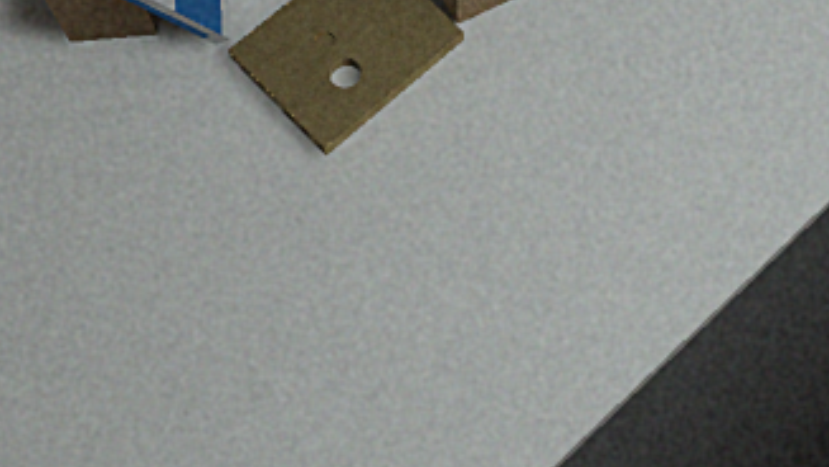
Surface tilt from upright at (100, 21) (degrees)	0
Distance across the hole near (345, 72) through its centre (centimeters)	1.8
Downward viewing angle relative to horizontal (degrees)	71
